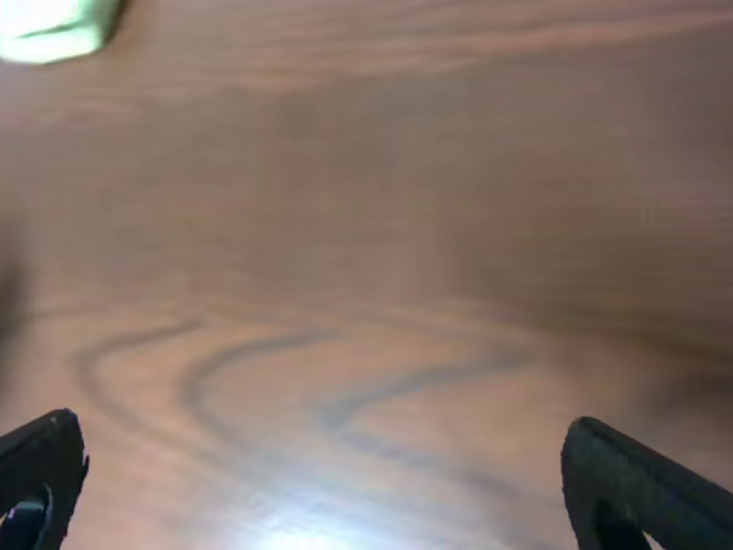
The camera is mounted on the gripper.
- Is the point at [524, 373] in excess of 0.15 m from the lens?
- yes
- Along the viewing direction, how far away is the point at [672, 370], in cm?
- The camera is separated from the point at [672, 370] by 22.7 cm.
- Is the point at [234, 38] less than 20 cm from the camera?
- no
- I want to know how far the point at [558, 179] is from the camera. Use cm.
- The point at [558, 179] appears at a camera distance of 27.2 cm.
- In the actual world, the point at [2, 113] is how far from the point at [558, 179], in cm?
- The vector from the point at [2, 113] to the point at [558, 179] has a length of 53.0 cm.
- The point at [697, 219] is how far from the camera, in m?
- The point at [697, 219] sits 0.245 m from the camera.
